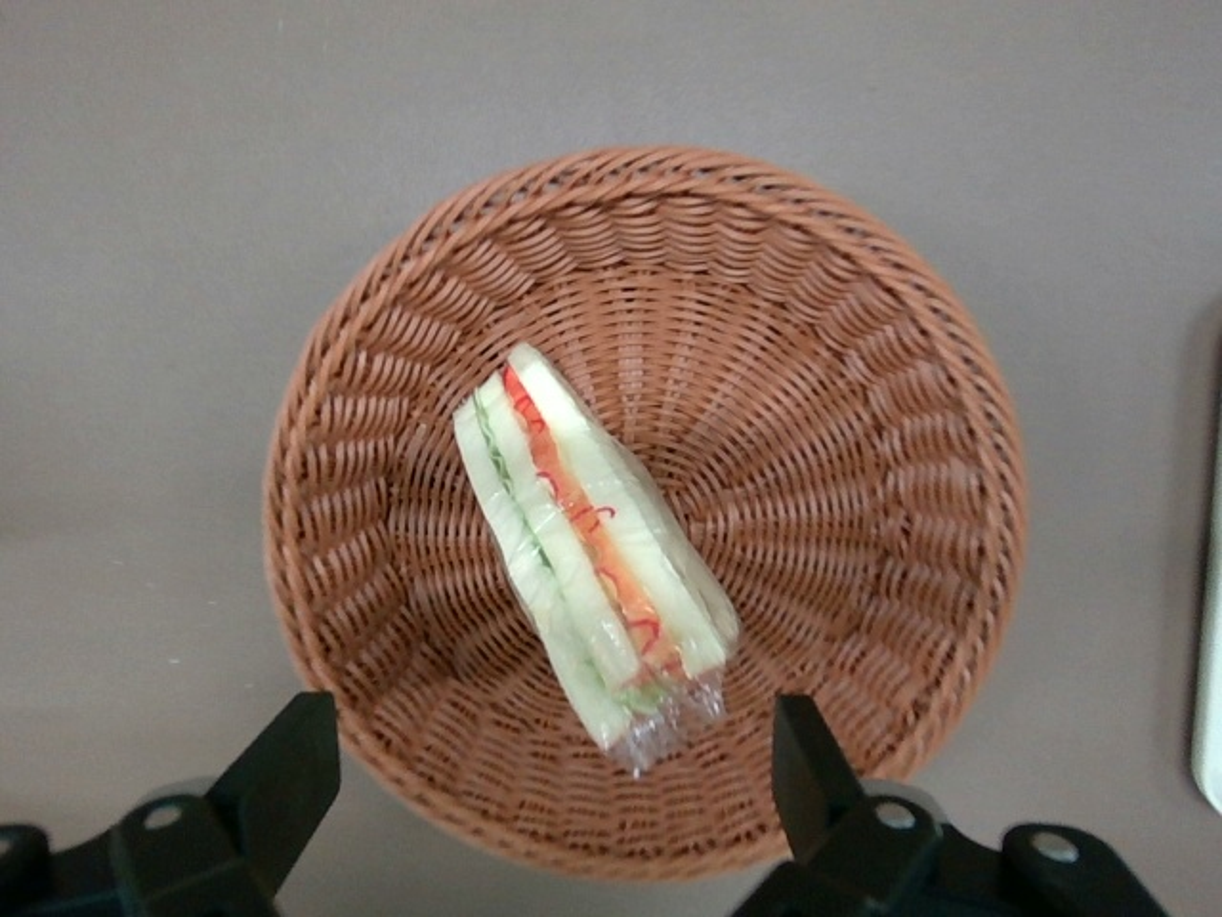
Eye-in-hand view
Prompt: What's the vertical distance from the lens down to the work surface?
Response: It's 12.9 inches up.

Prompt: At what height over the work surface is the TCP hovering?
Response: The drop is 7.0 inches.

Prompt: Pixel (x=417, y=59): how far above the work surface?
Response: It's 0.0 inches up.

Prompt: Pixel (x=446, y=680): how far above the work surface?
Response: Its height is 0.6 inches.

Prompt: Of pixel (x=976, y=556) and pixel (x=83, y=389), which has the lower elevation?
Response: Pixel (x=83, y=389) is lower.

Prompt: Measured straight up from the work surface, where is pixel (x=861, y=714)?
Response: Its height is 1.4 inches.

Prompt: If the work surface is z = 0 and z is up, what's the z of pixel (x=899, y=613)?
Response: It's 1.1 inches up.

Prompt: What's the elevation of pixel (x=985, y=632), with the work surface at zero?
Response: Its height is 2.2 inches.

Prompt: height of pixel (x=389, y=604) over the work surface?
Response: It's 0.7 inches up.

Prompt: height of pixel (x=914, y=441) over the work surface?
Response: It's 1.2 inches up.

